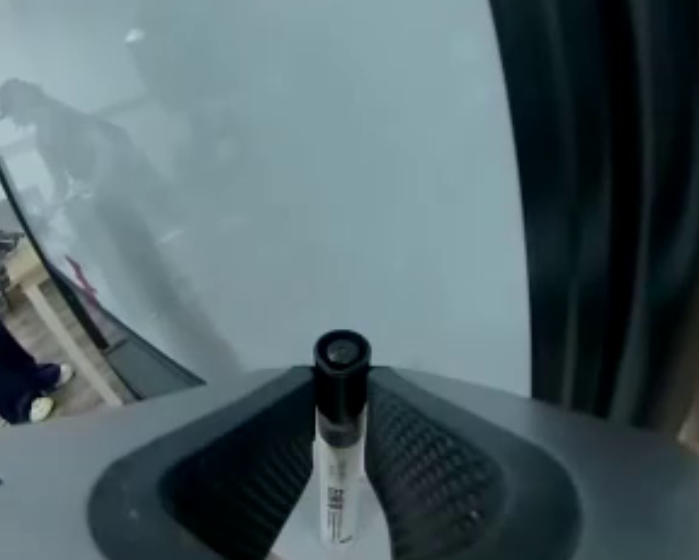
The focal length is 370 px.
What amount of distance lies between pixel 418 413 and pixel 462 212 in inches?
1.91

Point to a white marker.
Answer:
(336, 456)

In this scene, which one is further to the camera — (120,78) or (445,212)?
(120,78)

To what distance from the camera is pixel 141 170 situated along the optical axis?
0.168 m

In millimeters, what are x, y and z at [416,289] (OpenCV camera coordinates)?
(19, 3, 107)

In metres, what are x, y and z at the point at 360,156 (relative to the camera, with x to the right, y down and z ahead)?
(0.003, -0.031, 0.089)

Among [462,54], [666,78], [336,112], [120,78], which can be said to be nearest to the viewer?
[666,78]

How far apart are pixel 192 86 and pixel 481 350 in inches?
5.04

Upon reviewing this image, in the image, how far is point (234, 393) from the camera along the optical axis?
9.3 centimetres

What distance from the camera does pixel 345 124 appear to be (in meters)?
0.085

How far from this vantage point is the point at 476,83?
6.2 centimetres

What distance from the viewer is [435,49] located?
62 mm

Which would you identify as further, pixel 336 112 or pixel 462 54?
pixel 336 112

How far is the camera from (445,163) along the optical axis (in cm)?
7.7

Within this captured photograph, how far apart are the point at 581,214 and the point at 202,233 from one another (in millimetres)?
153

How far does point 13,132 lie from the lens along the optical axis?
362 mm

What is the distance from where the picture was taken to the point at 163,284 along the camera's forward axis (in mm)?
246

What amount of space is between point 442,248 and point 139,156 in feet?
0.511
